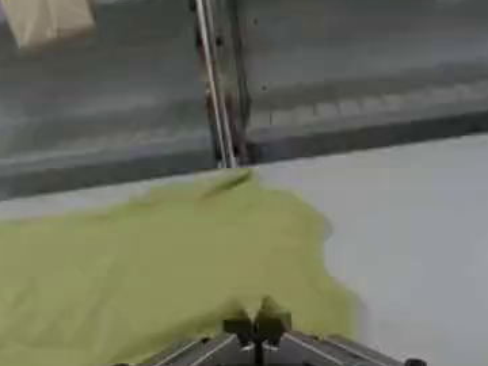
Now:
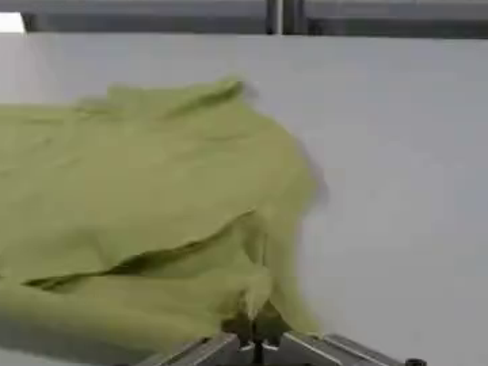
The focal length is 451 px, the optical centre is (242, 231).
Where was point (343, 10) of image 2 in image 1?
[281, 132]
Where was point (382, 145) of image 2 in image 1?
[371, 257]
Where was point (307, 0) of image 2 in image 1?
[246, 129]
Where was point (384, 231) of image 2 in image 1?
[405, 345]
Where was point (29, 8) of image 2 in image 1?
out of view
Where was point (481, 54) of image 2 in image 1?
[422, 156]
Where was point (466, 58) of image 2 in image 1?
[411, 162]
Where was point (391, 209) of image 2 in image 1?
[403, 320]
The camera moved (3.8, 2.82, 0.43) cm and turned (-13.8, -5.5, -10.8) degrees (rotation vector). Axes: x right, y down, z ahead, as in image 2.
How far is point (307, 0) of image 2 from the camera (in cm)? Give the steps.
Same point in image 1: (246, 129)
Lens distortion: small
With the camera's turn undone = (246, 129) rotated by (13.8, 5.5, 10.8) degrees = (324, 12)
Disparity in x = 324 - 307 = 17 px
Pixels from centre = 324 - 242 = 82 px
Depth = (focal length * move right - pixels from centre * move ahead) / disparity = (451 * 3.8 - 82 * 0.43) / 17 = (1713.8 - 35.26) / 17 = 1678.54 / 17 = 98.7 cm
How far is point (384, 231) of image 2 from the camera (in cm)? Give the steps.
Same point in image 1: (405, 345)
Lens distortion: small
With the camera's turn undone = (405, 345) rotated by (13.8, 5.5, 10.8) degrees = (434, 269)
Disparity in x = 434 - 384 = 50 px
Pixels from centre = 434 - 242 = 192 px
Depth = (focal length * move right - pixels from centre * move ahead) / disparity = (451 * 3.8 - 192 * 0.43) / 50 = (1713.8 - 82.56) / 50 = 1631.24 / 50 = 32.6 cm
